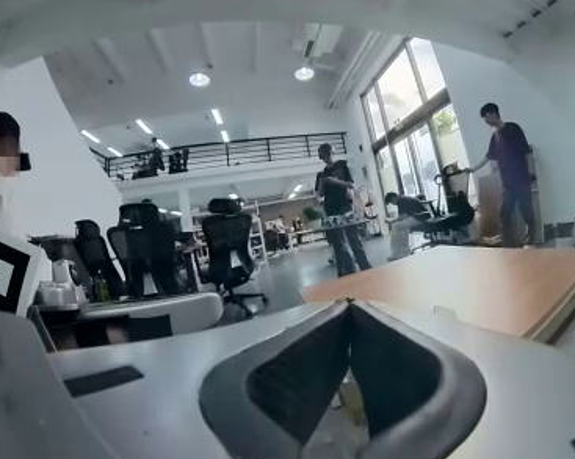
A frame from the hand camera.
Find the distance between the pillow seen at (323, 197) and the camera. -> I don't see a pillow.
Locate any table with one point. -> (480, 278)
